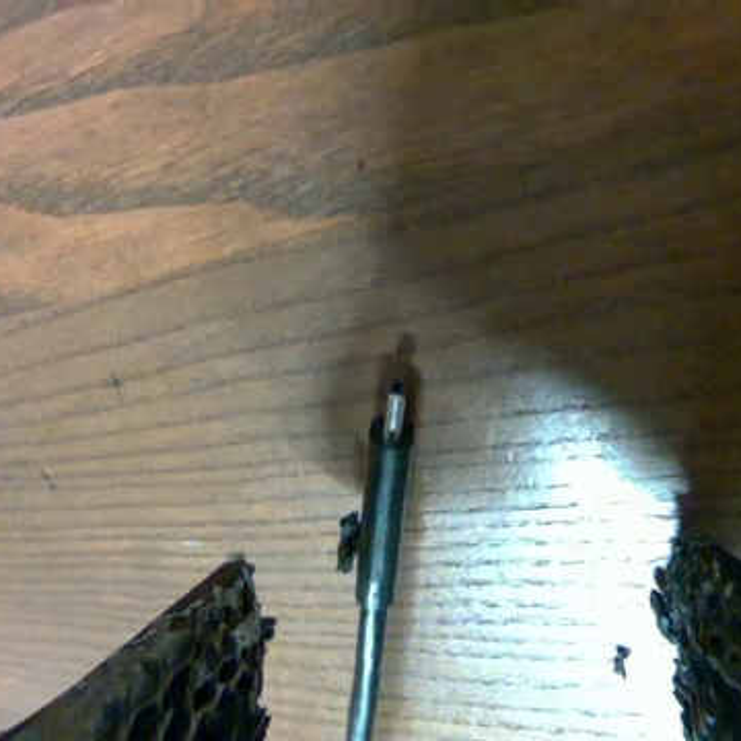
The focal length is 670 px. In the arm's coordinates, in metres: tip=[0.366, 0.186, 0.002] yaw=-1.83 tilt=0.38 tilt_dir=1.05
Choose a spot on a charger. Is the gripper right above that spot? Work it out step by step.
Charger: pixel (381, 538)
Spot straight below the gripper: (480, 553)
Error right in the image ≈ -0.015 m
Error up in the image ≈ 0.002 m
Image right, in the arm's axes = (cos(yaw), sin(yaw)) = (cos(-1.83), sin(-1.83)) = (-0.256, -0.967)
Image up, in the arm's axes = (-sin(yaw), cos(yaw)) = (0.967, -0.256)
Move = error right × image right + error up × image up = -0.015 × (-0.256, -0.967) + 0.002 × (0.967, -0.256) = (0.006, 0.014) m
New position = tip + move = (0.366, 0.186) + (0.006, 0.014) = (0.372, 0.200) m
Distance to move = √(0.006² + 0.014²) = 0.015 m
Lined up (within 0.02 m)? 0.015 < 0.02, so yes
